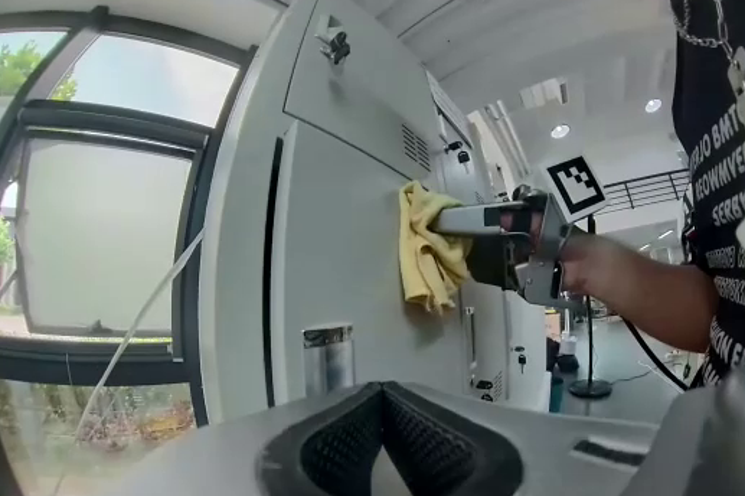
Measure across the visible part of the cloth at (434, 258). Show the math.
True size ~ 13.5 cm
Endpoints: (434, 191), (434, 310)
Size in the image = 310 - 191 = 119 px
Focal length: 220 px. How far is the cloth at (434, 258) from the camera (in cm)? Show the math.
Distance = focal length * true size / size in the image = 220 * 13.5 / 119 = 25.0 cm
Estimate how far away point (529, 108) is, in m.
3.64
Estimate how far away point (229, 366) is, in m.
0.11
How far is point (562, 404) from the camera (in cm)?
113.3
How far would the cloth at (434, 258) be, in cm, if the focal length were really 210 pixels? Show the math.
Distance = focal length * true size / size in the image = 210 * 13.5 / 119 = 23.8 cm
